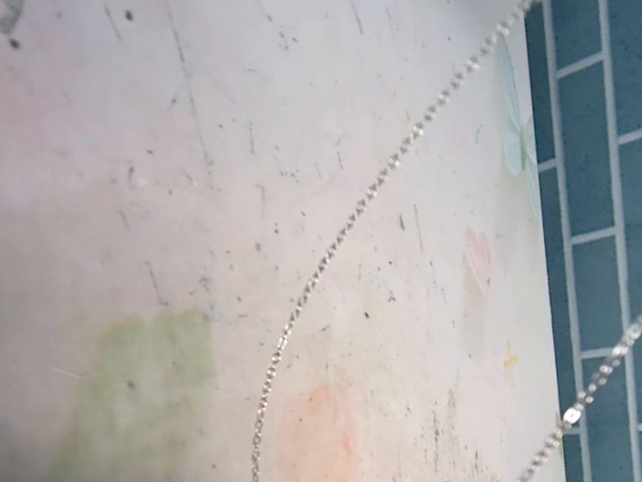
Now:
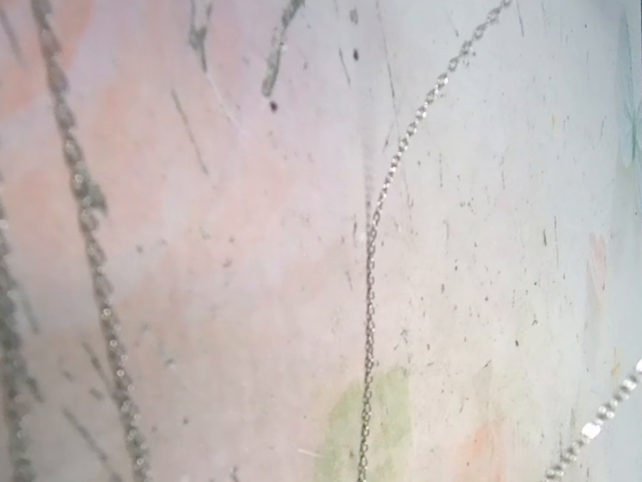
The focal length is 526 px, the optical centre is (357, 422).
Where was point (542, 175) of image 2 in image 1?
[395, 164]
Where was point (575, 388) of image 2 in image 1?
[453, 371]
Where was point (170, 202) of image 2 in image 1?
out of view
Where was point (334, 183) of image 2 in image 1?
[101, 126]
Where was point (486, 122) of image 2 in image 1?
[315, 103]
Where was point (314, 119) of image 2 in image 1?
[72, 63]
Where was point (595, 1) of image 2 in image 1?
[461, 19]
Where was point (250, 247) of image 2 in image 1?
out of view
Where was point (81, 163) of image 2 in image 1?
out of view
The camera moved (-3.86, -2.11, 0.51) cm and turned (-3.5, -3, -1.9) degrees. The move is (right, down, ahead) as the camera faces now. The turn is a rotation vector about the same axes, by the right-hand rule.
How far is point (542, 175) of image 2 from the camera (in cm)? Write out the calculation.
Same point in image 1: (395, 164)
Lens distortion: small, but non-square pixels can throw off triangulation
Depth: about 19.1 cm
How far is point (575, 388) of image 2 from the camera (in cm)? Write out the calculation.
Same point in image 1: (453, 371)
Lens distortion: small
Corrected for the turn = (453, 371) rotated by (3.5, 3, 1.9) degrees = (485, 341)
Parallax in x = 485 - 575 = -90 px
Pixels from centre = 485 - 357 = 128 px
Depth = (focal length * move right - pixels from centre * move ahead) / parallax = (526 * (-3.86) - 128 * 0.51) / (-90) = (-2030.36 - 65.28) / (-90) = -2095.64 / (-90) = 23.3 cm
